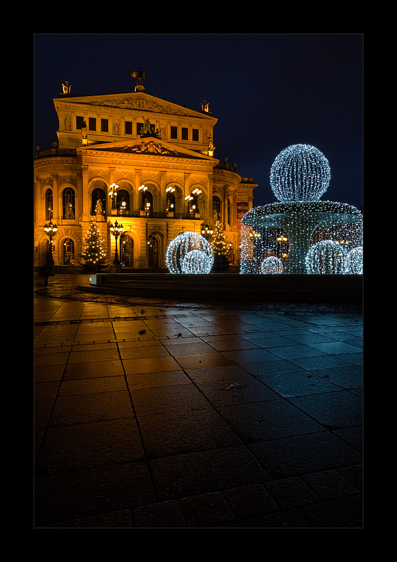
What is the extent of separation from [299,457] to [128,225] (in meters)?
42.1

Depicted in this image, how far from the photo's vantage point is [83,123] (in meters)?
44.2

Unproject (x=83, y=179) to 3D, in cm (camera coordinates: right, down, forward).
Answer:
(-1394, -1227, 4294)

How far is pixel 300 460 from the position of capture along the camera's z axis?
2.13 meters

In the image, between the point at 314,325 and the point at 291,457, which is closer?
the point at 291,457

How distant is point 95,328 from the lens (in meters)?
6.76

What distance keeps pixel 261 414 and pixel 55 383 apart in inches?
83.5

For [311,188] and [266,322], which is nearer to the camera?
[266,322]

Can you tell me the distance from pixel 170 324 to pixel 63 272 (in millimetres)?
34471

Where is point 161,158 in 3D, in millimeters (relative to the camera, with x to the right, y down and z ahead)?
(-4673, -15470, 44719)

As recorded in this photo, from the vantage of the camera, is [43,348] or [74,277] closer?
[43,348]

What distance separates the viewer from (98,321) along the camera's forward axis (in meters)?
7.62

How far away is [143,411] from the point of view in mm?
2891

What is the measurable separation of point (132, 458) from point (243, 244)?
141ft

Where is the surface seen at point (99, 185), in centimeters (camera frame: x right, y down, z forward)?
(-1240, -1194, 4450)

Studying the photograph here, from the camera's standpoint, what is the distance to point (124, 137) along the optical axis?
4816 cm

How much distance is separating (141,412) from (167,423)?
0.31 m

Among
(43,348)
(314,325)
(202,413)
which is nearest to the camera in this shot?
(202,413)

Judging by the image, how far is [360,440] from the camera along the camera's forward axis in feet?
7.83

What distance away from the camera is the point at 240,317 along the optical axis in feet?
25.6

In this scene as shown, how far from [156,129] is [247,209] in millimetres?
19081

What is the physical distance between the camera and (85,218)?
42344 mm

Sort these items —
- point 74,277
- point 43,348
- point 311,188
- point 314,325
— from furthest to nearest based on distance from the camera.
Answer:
point 74,277, point 311,188, point 314,325, point 43,348
